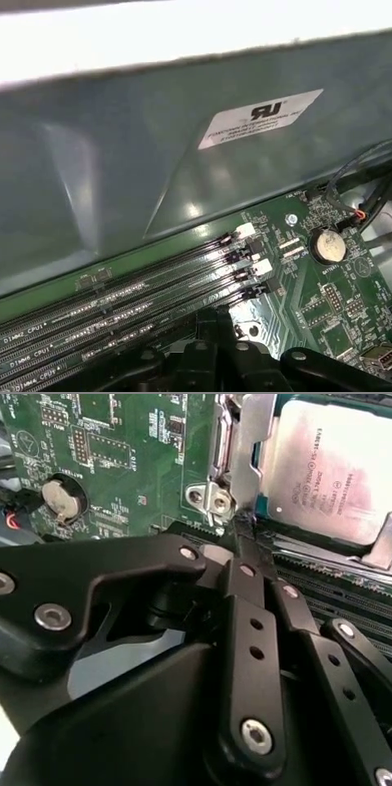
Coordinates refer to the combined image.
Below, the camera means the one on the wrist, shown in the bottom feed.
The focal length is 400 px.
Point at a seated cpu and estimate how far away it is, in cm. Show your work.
Location: (340, 465)
Endpoints: (322, 535), (354, 404)
Apparent size = √((354 − 322)² + (535 − 404)²) = 135 px
Real size ≈ 4.4 cm
Distance = focal length × real size / apparent size = 400 × 4.4 / 135 = 13.0 cm
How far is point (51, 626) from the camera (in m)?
0.068
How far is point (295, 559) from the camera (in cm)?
15.9
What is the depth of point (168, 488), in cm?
16.3
